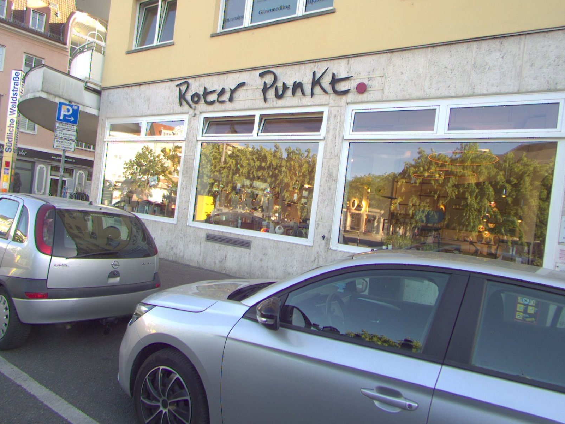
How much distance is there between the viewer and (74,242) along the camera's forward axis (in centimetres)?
365

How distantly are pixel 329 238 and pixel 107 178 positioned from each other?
7166 mm

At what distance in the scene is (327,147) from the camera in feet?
21.7

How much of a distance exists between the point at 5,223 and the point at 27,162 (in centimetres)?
2482

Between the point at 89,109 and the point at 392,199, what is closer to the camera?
the point at 89,109

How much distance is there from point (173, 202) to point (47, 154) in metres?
20.5

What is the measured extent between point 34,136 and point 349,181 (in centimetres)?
2490

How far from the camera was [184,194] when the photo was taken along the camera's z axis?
8.33 meters

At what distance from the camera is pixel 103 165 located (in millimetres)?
9960

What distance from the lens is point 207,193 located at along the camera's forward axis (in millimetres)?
8632

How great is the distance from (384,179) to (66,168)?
2318 centimetres

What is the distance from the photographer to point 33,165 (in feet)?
77.4

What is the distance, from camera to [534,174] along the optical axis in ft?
28.7

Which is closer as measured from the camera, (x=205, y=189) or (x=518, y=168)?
(x=205, y=189)

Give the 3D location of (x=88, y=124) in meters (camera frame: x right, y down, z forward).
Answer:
(-6.44, -2.79, 11.46)

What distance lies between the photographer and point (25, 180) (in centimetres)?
2331

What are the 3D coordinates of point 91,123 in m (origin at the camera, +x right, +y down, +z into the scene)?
(-6.20, -2.75, 11.20)

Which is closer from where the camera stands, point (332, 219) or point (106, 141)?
point (332, 219)

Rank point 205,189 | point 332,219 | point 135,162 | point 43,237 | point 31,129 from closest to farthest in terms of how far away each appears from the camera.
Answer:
point 43,237 < point 332,219 < point 205,189 < point 135,162 < point 31,129

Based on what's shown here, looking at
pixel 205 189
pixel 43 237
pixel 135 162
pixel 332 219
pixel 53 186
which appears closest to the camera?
pixel 43 237

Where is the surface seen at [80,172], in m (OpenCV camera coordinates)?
(-14.81, -2.77, 25.14)

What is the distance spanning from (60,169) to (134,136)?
62.8ft

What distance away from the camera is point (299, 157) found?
39.0ft
